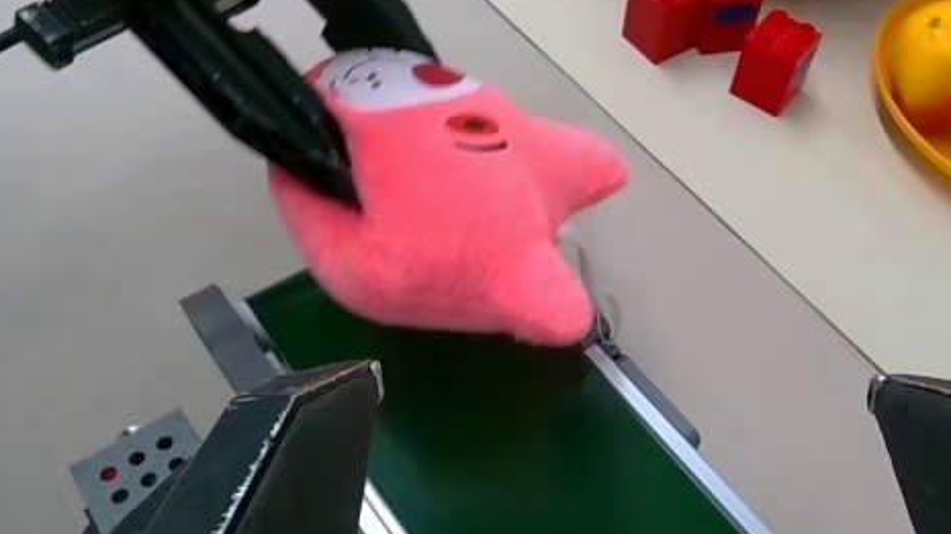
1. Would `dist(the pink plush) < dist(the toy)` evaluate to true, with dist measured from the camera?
yes
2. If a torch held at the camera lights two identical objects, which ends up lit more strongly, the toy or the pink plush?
the pink plush
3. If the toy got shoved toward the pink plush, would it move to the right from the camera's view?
no
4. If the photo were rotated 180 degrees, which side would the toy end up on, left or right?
left
